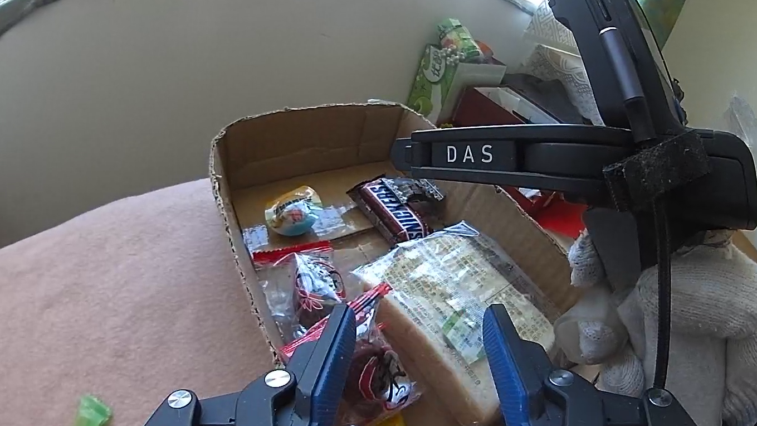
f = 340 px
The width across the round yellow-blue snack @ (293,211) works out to 4 centimeters.
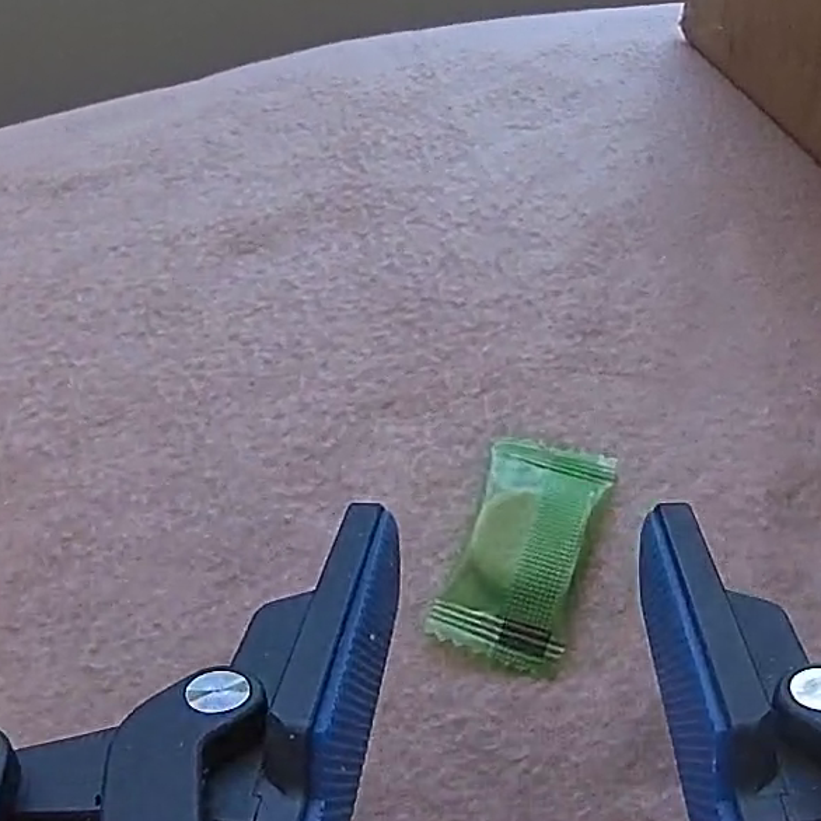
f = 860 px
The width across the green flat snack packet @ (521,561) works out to 2 centimeters.
